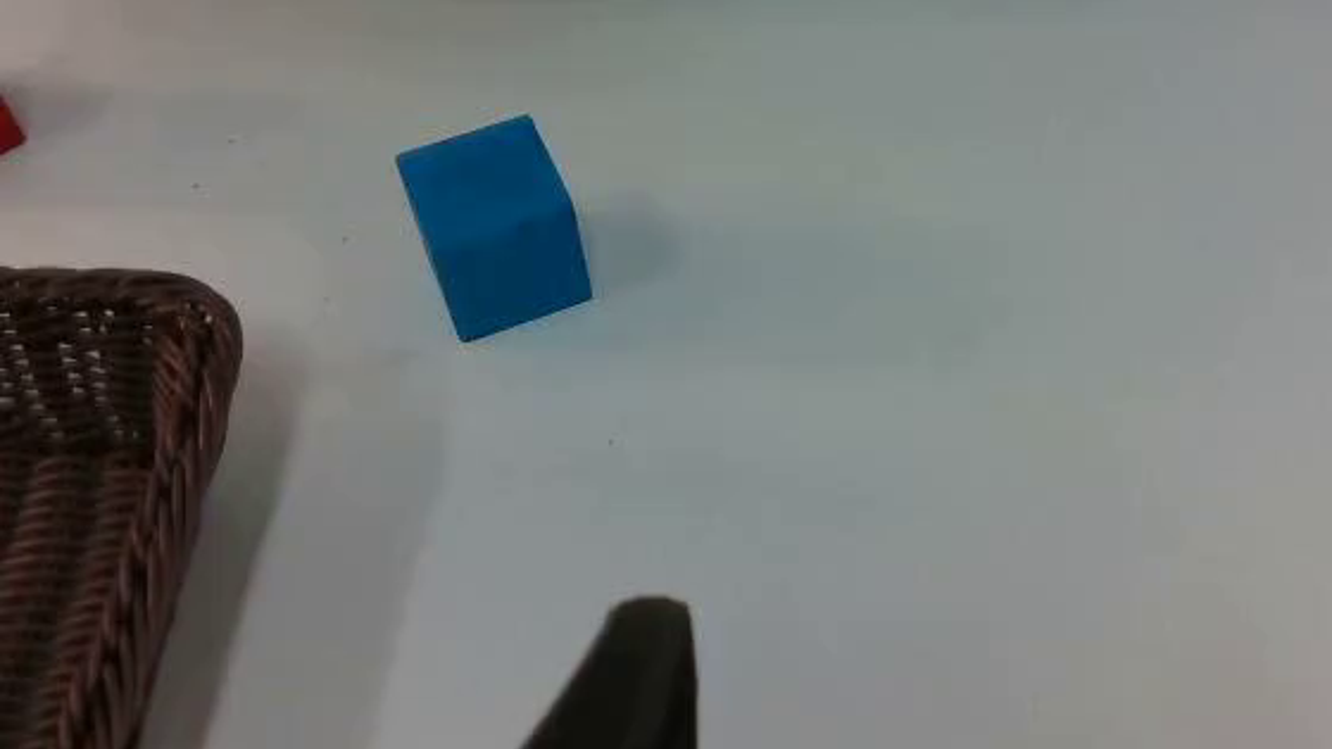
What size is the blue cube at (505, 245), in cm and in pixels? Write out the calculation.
Physical size ≈ 6.7 cm
Edge pixels: (467, 133), (530, 317)
Size in the image = √((530 - 467)² + (317 - 133)²) = 194 px
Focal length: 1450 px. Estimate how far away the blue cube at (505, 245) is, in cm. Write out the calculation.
Depth = focal length × physical size / size in the image = 1450 × 6.7 / 194 = 50.1 cm
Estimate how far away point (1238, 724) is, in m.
0.404
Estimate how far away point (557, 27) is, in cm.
61.5
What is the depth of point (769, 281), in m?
0.517
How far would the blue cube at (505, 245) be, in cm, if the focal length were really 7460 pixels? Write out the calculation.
Depth = focal length × physical size / size in the image = 7460 × 6.7 / 194 = 257.6 cm
